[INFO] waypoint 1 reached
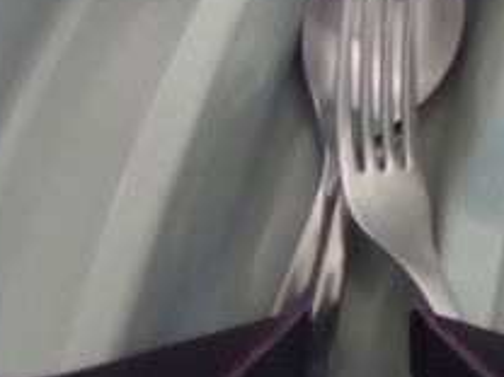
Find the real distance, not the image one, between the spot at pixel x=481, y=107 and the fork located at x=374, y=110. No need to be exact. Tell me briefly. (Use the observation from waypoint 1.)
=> Approximately 1 inch.
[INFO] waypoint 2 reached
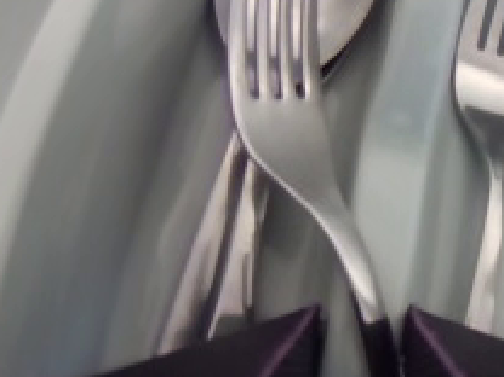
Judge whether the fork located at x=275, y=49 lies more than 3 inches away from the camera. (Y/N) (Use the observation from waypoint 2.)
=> Y
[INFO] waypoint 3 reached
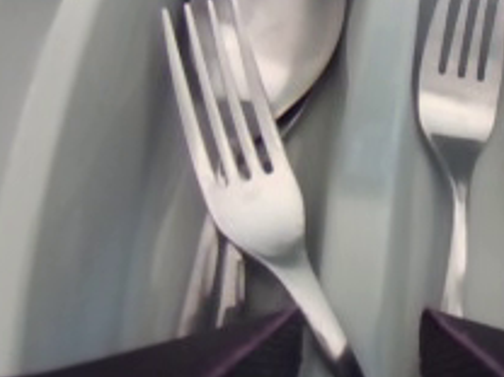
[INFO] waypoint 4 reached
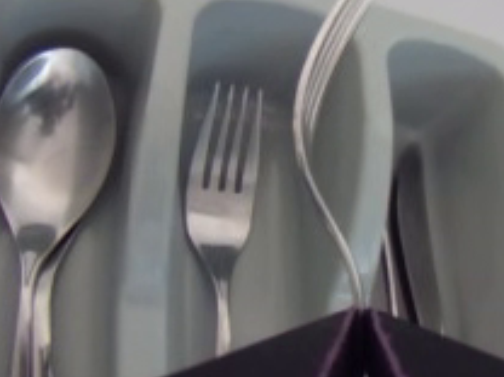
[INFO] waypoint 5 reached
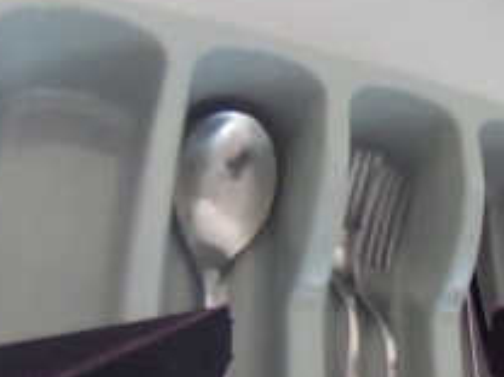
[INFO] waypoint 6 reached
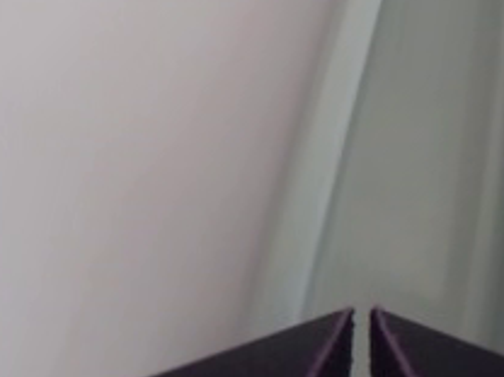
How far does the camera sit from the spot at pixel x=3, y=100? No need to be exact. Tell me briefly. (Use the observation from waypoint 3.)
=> Somewhere near 7 inches.
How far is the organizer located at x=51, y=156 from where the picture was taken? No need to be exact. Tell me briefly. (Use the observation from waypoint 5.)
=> Roughly 9 inches from the viewpoint.
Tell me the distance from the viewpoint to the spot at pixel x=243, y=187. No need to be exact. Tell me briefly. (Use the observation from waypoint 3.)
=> Looks like 5 inches.
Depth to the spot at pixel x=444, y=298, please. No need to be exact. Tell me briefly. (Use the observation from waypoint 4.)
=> 8 inches.
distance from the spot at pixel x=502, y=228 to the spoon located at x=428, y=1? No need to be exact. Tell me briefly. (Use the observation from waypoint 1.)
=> Around 3 inches, point to point.
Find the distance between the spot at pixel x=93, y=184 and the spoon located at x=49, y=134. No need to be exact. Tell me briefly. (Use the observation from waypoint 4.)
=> It comes to 1 inch.
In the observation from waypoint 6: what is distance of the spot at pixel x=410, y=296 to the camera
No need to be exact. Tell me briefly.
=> 7 inches or so.
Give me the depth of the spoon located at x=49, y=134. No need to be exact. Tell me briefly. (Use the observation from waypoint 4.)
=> Depth: 7 inches.
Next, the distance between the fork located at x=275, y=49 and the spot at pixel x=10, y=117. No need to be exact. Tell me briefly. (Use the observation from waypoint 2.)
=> Looks like 3 inches.
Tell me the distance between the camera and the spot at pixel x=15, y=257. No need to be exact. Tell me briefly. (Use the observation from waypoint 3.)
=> Approximately 4 inches.
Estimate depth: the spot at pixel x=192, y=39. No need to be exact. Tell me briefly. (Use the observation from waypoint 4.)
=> Estimated at 7 inches.
